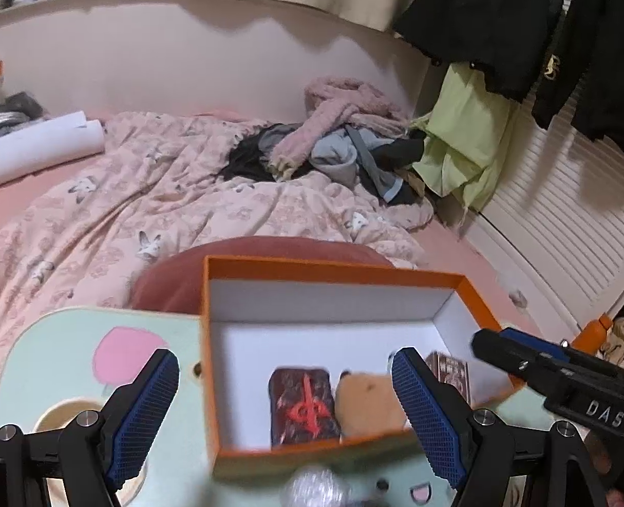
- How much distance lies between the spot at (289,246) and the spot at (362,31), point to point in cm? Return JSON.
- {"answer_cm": 115.0}
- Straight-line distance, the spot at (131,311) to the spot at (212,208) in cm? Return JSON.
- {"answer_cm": 35.2}
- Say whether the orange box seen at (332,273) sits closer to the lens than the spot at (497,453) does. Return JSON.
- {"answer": false}
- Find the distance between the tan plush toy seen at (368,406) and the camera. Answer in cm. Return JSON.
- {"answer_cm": 18.3}
